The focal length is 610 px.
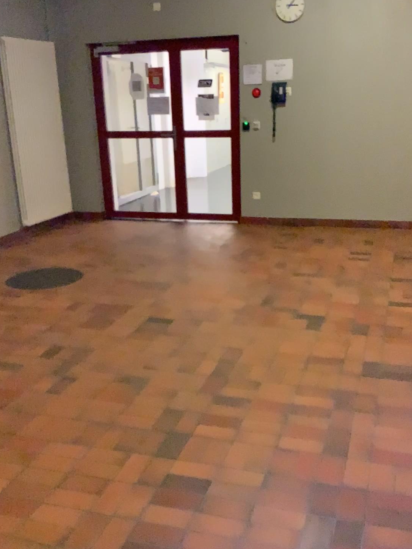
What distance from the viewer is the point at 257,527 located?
220cm

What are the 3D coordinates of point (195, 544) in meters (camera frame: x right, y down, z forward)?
(-0.04, 0.95, 2.12)

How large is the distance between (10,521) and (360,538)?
4.22ft

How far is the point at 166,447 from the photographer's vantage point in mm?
2733

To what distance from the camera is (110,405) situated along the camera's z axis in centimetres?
313

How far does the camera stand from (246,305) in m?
4.54

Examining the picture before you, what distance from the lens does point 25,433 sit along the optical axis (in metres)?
2.88

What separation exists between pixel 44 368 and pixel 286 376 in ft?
4.64

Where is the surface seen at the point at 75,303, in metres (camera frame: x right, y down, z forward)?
(-1.00, 0.22, 4.69)

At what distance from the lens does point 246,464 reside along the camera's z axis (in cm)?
259

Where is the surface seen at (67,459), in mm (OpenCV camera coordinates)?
(-607, 811, 2660)

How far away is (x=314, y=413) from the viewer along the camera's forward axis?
299cm

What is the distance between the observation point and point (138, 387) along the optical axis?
10.9ft

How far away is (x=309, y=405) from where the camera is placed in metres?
3.08
